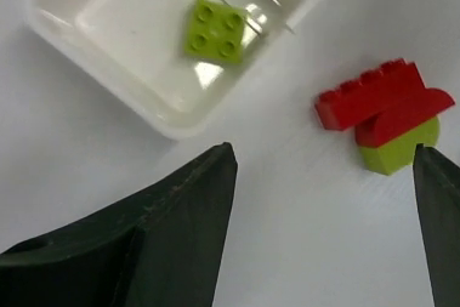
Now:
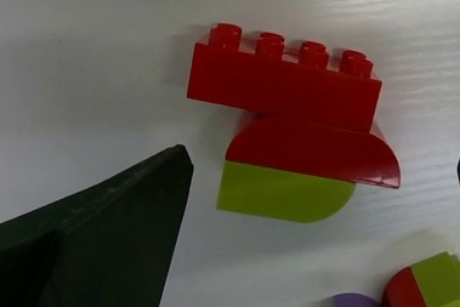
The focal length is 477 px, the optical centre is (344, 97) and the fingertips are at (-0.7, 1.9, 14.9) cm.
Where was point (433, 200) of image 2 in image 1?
out of view
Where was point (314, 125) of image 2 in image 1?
[401, 102]
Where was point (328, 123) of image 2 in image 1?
[405, 97]
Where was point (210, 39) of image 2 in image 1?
[320, 100]
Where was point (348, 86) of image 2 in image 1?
[399, 75]
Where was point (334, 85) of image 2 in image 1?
[392, 80]
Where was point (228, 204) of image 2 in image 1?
[393, 168]
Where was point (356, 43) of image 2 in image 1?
[385, 57]
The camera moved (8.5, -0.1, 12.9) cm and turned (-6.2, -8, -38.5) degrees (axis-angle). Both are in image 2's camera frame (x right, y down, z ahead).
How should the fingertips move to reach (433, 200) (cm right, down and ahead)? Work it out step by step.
In image 1: out of view, so can't triangulate
Estimated depth ≈ 21.0 cm
Right of the camera = (x - centre x) × depth / focal length = (433 - 344) × 21.0 / 477 = 3.9 cm
Down from the camera = (y - centre y) × depth / focal length = (200 - 97) × 21.0 / 477 = 4.5 cm
From the fingertips = (right, down, depth) - fingertips = (3.9, 4.5, 21.0) - (-0.7, 1.9, 14.9) = (4.6, 2.6, 6.1) cm
Between the fingers? no
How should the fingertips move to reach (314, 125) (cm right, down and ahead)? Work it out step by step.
In image 1: (401, 102)
Lens distortion: small
Without the rotation = (401, 102) rotated by (6.2, 8, 38.5) degrees = (466, 111)
Shift in x = 466 - 314 = 152 px
Pixels from centre = 466 - 344 = 122 px
Depth = (focal length × move right - pixels from centre × move ahead) / shift = (477 × 8.5 - 122 × 12.9) / 152 = (4054.5 - 1573.8) / 152 = 2480.7 / 152 = 16.3 cm
Right of the camera = (x - centre x) × depth / focal length = (314 - 344) × 16.3 / 477 = -1.0 cm
Down from the camera = (y - centre y) × depth / focal length = (125 - 97) × 16.3 / 477 = 1.0 cm
From the fingertips = (right, down, depth) - fingertips = (-1.0, 1.0, 16.3) - (-0.7, 1.9, 14.9) = (-0.3, -0.9, 1.4) cm
Between the fingers? no
